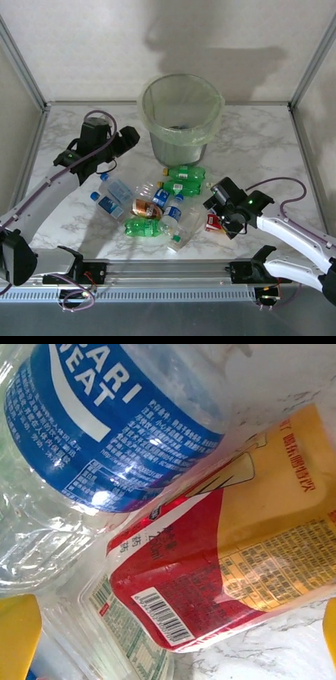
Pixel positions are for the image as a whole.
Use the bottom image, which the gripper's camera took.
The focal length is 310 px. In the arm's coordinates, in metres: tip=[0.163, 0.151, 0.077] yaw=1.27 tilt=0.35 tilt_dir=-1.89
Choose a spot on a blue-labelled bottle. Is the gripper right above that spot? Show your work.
Blue-labelled bottle: pixel (102, 403)
Where the gripper would land: (193, 590)
Error right in the image ≈ -0.024 m
Error up in the image ≈ 0.060 m
Image right, in the arm's axes = (cos(yaw), sin(yaw)) = (cos(1.27), sin(1.27)) = (0.296, 0.955)
Image up, in the arm's axes = (-sin(yaw), cos(yaw)) = (-0.955, 0.296)
Move = error right · image right + error up · image up = -0.024 · (0.296, 0.955) + 0.060 · (-0.955, 0.296) = (-0.064, -0.005) m
Goal = tip + move = (0.163, 0.151) + (-0.064, -0.005) = (0.099, 0.146) m
Distance to move = √((-0.064)² + (-0.005)²) = 0.064 m
Lined up (within 0.02 m)? 0.064 ≥ 0.02, so no
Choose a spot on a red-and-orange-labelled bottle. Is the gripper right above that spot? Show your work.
Red-and-orange-labelled bottle: pixel (244, 553)
Where the gripper would land: (193, 590)
Error right in the image ≈ 0.014 m
Error up in the image ≈ 0.018 m
Image right, in the arm's axes = (cos(yaw), sin(yaw)) = (cos(1.27), sin(1.27)) = (0.296, 0.955)
Image up, in the arm's axes = (-sin(yaw), cos(yaw)) = (-0.955, 0.296)
Move = error right · image right + error up · image up = 0.014 · (0.296, 0.955) + 0.018 · (-0.955, 0.296) = (-0.013, 0.019) m
Goal = tip + move = (0.163, 0.151) + (-0.013, 0.019) = (0.150, 0.170) m
Distance to move = √((-0.013)² + 0.019²) = 0.023 m
Lined up (within 0.02 m)? 0.023 ≥ 0.02, so no
